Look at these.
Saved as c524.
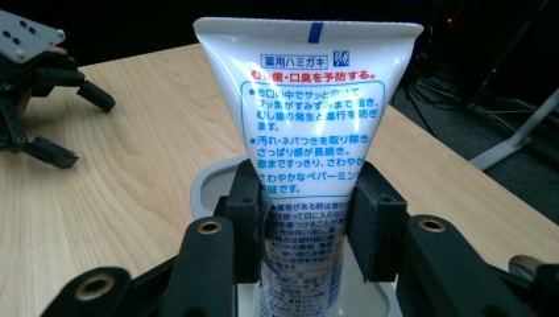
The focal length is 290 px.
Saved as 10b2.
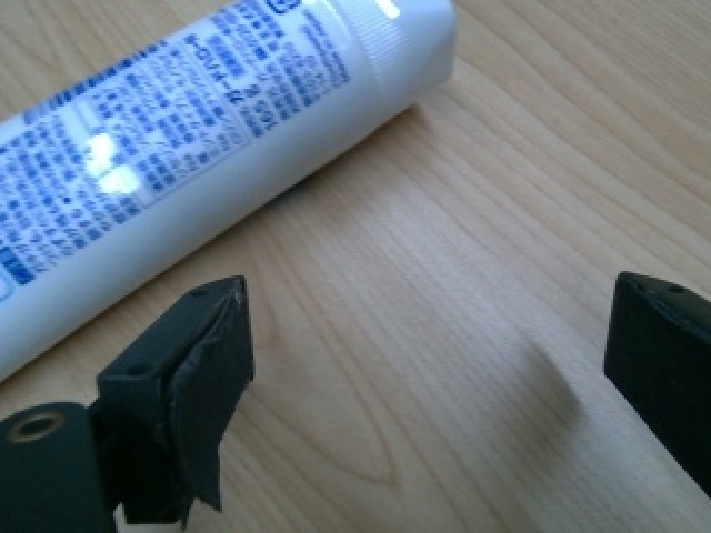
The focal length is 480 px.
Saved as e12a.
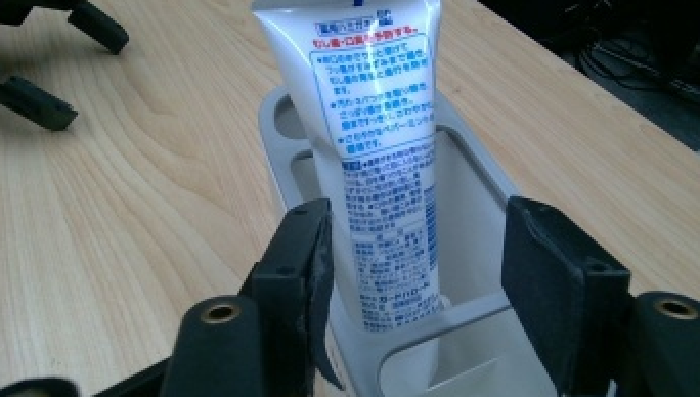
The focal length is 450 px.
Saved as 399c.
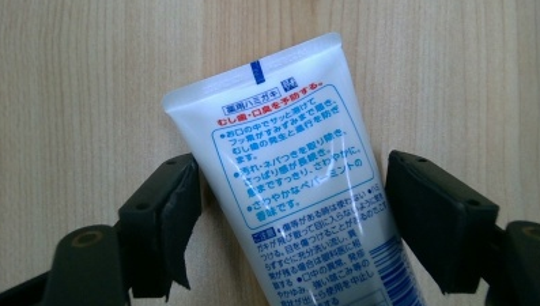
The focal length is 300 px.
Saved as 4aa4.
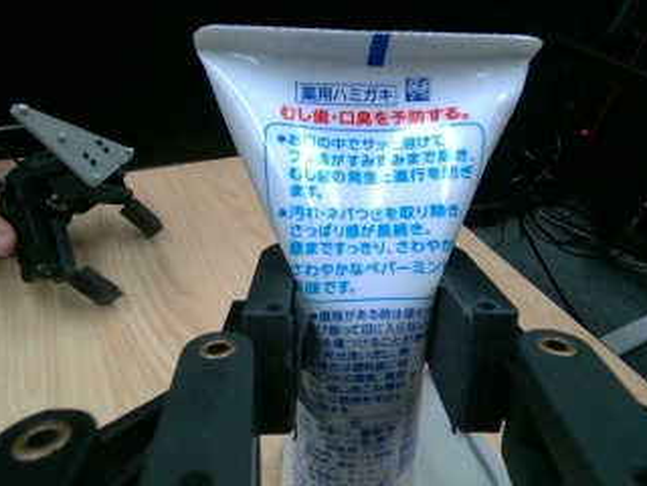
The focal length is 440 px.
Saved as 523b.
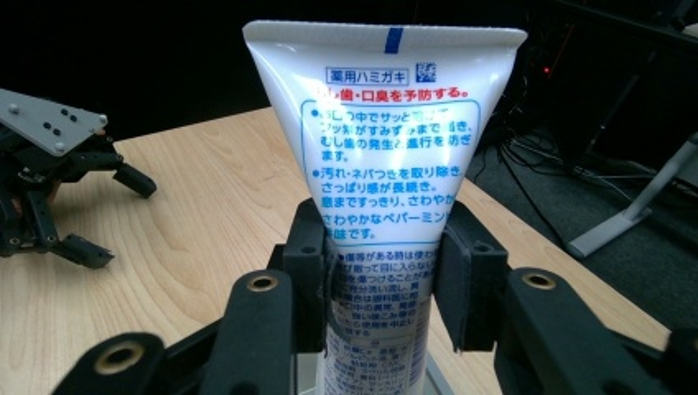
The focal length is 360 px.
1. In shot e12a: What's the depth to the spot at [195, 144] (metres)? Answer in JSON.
{"answer_m": 0.319}
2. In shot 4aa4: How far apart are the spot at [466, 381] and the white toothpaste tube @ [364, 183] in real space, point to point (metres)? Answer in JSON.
{"answer_m": 0.039}
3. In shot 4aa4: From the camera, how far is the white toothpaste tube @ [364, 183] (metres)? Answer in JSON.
{"answer_m": 0.078}
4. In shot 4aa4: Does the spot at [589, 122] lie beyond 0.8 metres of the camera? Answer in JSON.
{"answer": true}
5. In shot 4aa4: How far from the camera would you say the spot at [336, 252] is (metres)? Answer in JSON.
{"answer_m": 0.081}
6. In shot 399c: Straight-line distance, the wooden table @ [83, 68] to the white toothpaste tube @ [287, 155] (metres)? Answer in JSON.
{"answer_m": 0.081}
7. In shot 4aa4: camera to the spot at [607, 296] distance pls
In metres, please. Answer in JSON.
{"answer_m": 1.502}
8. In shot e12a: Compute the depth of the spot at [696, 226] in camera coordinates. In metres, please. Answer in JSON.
{"answer_m": 0.295}
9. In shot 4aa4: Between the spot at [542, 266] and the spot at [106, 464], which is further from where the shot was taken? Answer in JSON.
{"answer": "spot at [542, 266]"}
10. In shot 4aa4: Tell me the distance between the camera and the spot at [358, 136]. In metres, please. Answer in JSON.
{"answer_m": 0.077}
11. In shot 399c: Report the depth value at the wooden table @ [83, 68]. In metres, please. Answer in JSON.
{"answer_m": 0.103}
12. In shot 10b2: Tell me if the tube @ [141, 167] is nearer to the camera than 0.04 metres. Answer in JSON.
{"answer": false}
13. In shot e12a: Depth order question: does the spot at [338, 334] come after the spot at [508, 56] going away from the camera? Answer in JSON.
{"answer": false}
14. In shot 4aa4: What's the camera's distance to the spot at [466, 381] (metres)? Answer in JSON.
{"answer_m": 0.077}
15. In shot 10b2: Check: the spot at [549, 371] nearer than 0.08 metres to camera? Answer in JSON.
{"answer": false}
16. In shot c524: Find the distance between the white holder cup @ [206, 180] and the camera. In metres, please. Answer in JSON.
{"answer_m": 0.164}
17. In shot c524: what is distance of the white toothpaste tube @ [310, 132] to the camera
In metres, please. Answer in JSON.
{"answer_m": 0.080}
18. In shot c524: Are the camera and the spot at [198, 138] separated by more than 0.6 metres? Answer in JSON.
{"answer": false}
